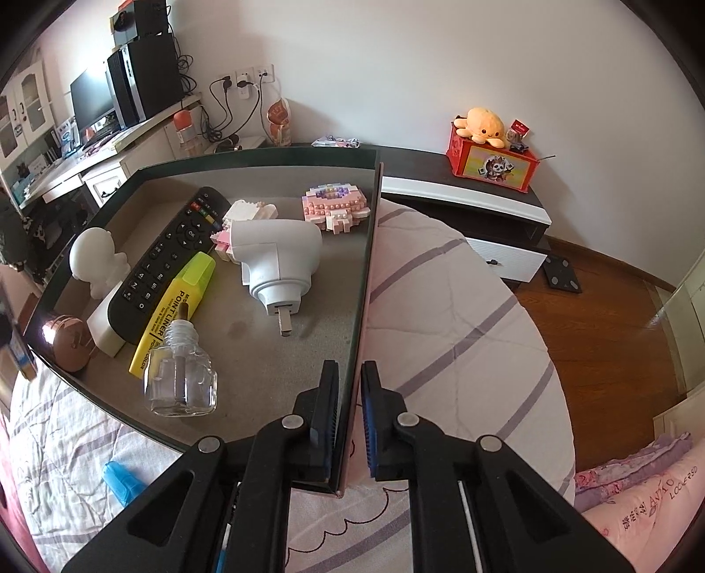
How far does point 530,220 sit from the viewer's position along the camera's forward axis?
0.777 meters

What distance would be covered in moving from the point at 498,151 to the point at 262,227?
97.6 cm

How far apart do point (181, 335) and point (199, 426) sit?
5.5 cm

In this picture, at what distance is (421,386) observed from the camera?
148 mm

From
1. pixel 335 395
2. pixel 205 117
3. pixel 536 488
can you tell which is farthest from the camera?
pixel 205 117

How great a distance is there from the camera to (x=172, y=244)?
177mm

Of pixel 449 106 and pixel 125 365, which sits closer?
pixel 125 365

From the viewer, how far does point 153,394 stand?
115 millimetres

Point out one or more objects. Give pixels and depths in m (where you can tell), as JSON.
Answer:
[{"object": "white figurine", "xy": [95, 260]}, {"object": "red crate", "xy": [489, 161], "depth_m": 0.795}, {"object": "storage box", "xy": [368, 265], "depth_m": 0.131}, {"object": "clear glass bottle", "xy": [183, 379]}, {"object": "striped bedcover", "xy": [463, 331], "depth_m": 0.167}, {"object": "yellow highlighter", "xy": [174, 304], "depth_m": 0.158}]

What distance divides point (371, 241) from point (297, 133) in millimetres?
1147

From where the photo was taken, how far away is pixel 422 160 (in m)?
0.940

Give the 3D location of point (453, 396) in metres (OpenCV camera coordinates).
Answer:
(0.062, 0.055, 0.143)

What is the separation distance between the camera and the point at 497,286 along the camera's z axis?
0.189 m

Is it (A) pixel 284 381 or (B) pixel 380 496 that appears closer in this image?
(B) pixel 380 496

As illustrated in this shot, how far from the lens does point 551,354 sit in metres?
0.892

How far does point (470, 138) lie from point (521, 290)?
721 mm

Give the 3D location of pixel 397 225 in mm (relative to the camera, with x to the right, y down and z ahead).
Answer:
(44, -67, 227)

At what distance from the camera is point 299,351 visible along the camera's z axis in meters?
0.159
